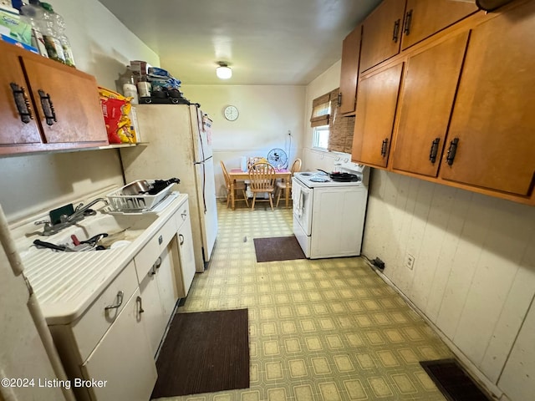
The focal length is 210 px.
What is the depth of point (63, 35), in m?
1.080
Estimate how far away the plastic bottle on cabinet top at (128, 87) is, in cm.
189.9
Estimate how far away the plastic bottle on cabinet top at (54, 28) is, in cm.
101.0
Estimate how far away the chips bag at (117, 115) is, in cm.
143.7
